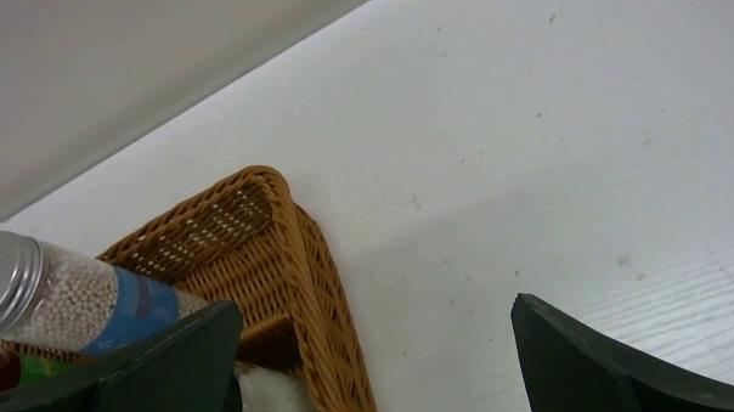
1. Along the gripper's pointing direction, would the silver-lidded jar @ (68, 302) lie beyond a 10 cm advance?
No
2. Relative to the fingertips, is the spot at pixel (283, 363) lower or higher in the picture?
Lower
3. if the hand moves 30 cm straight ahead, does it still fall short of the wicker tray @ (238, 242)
No
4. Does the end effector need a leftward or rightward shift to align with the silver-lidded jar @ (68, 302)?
Left
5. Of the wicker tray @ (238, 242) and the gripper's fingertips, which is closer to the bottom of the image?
The gripper's fingertips
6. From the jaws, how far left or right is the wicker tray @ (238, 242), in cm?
Left by 11.8 cm
